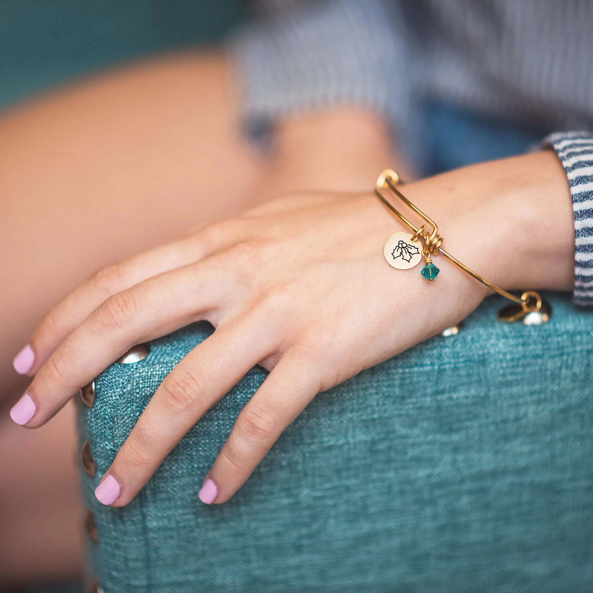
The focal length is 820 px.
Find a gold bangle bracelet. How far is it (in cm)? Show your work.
Pixel: (433, 245)
Edge pixels: (374, 192), (544, 322)
Size in pixels = √((544 - 374)² + (322 - 192)²) = 214 px
Real size ≈ 7.1 cm
Distance = focal length × real size / size in pixels = 820 × 7.1 / 214 = 27.2 cm
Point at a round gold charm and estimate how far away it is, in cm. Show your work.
Pixel: (402, 251)
Edge pixels: (386, 242), (419, 259)
Size in pixels = √((419 - 386)² + (259 - 242)²) = 37 px
Real size ≈ 1.3 cm
Distance = focal length × real size / size in pixels = 820 × 1.3 / 37 = 28.8 cm
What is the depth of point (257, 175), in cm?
41.0
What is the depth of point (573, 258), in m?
0.281
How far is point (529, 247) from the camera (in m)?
0.278
